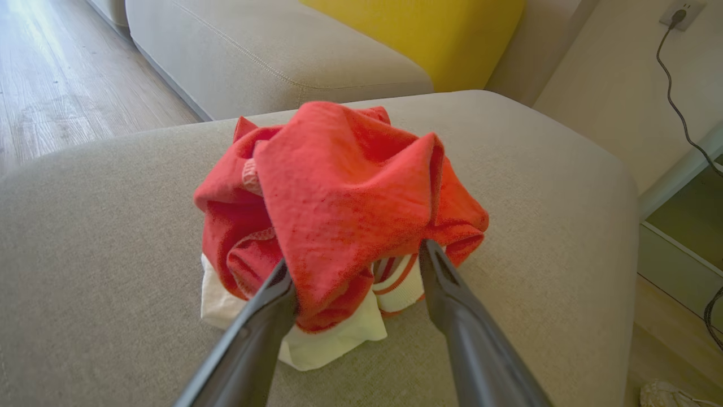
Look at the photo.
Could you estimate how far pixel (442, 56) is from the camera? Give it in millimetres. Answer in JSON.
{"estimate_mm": 750}
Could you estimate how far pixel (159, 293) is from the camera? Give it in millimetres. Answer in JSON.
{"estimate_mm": 153}
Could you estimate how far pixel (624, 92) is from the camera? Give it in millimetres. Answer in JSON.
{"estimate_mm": 882}
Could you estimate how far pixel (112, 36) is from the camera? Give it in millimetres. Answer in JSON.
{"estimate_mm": 1241}
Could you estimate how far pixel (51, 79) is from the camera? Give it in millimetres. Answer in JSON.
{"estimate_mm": 905}
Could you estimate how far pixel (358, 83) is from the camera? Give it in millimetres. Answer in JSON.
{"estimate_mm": 545}
